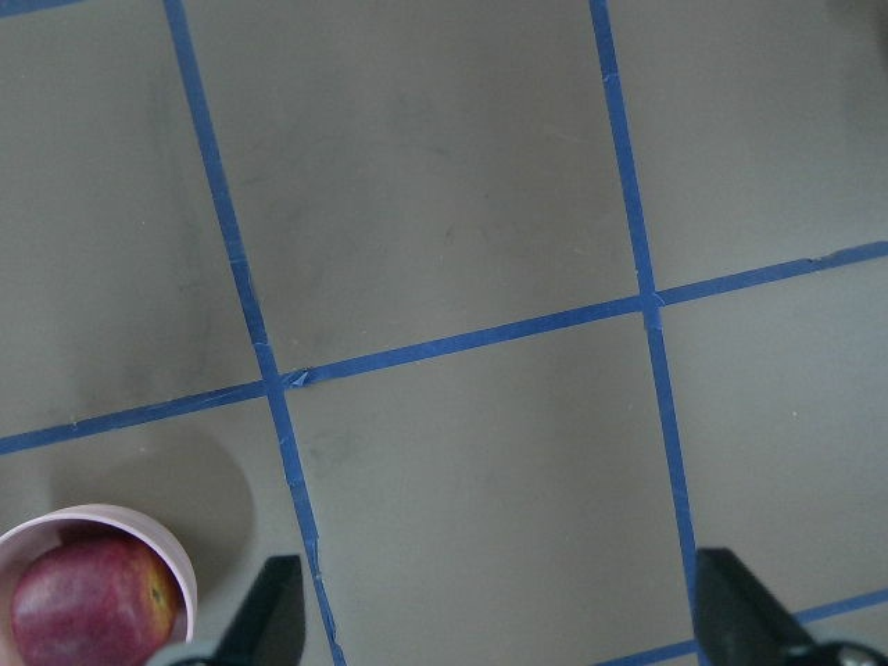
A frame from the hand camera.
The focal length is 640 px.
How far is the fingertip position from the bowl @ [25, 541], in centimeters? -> 32.3
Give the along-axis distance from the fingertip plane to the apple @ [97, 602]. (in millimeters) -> 170
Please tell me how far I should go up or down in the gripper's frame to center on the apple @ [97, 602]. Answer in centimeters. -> down 10.3
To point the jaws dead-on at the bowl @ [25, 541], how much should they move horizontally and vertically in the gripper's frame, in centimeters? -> left 25.0, down 7.8
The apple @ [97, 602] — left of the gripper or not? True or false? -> true
